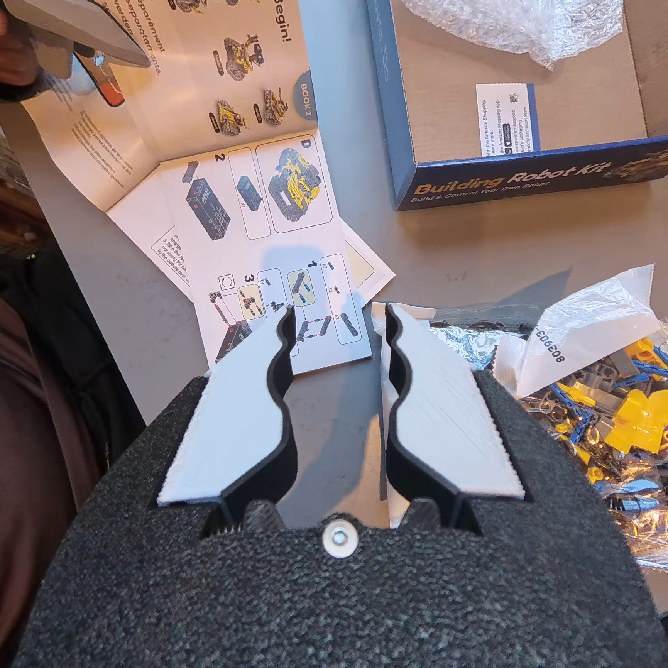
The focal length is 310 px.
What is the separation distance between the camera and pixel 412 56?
0.258 m

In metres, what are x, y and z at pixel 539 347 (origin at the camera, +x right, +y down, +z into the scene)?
(0.130, 0.009, 0.191)

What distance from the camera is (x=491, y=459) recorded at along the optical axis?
0.067 meters

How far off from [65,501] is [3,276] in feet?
0.853

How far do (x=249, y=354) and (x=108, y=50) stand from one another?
23.1 cm

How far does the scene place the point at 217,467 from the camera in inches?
2.64

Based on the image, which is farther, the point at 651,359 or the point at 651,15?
the point at 651,15

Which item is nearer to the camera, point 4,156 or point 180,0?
point 180,0

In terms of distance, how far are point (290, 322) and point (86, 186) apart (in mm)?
228

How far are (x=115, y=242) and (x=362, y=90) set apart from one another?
0.777 ft

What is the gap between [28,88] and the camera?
0.837ft

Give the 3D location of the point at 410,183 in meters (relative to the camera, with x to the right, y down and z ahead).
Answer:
(0.052, -0.101, 0.208)

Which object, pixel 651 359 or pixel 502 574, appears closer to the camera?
pixel 502 574

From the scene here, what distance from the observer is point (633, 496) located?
18.9cm

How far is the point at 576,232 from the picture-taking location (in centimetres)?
25.5

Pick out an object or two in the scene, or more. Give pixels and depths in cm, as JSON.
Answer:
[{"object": "open blue cardboard box", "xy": [398, 101], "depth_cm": 21.1}, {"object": "grey table", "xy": [474, 242], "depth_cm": 25.5}, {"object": "loose instruction sheet", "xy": [278, 257], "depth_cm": 25.0}]

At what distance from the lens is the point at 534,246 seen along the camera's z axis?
25.5 cm

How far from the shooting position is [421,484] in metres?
0.067
